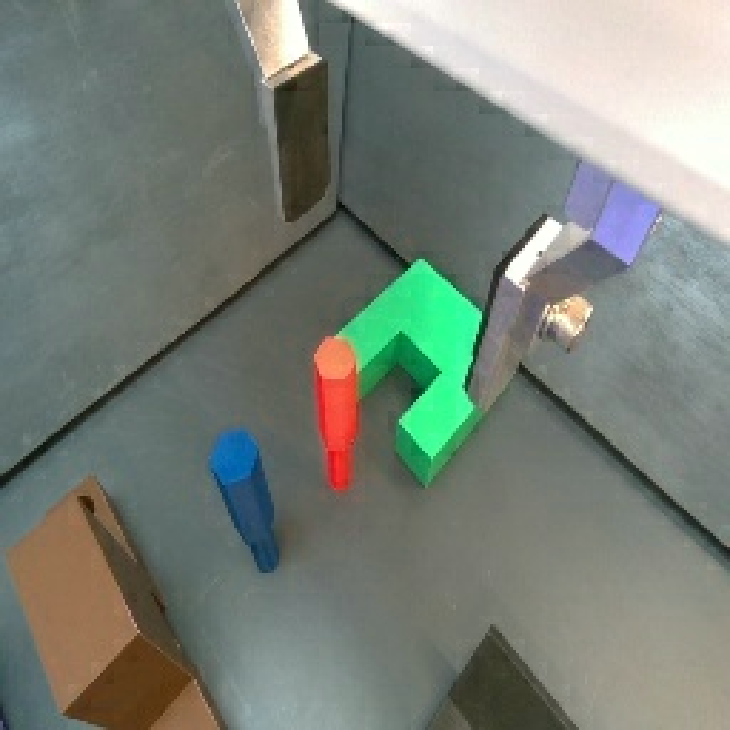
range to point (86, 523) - 188 mm
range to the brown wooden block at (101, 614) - 171 mm
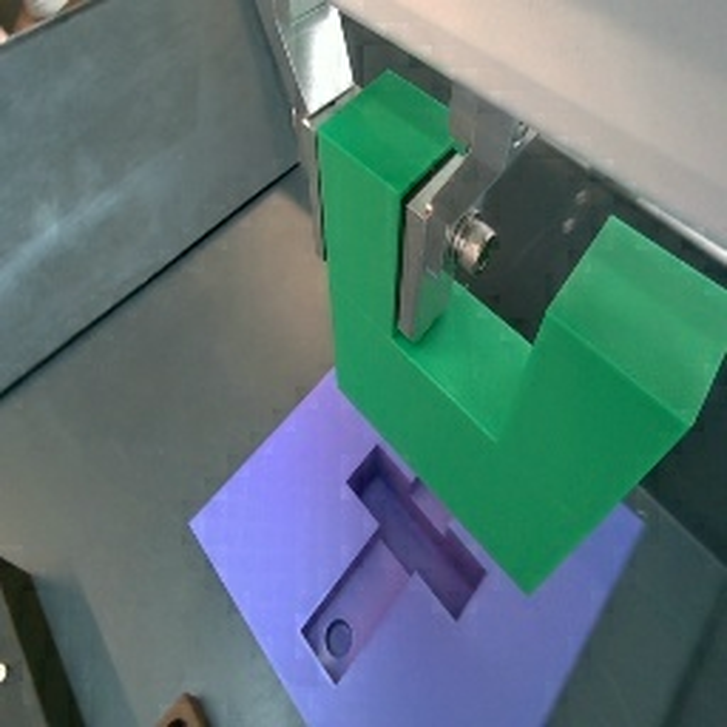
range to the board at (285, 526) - 315 mm
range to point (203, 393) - 427 mm
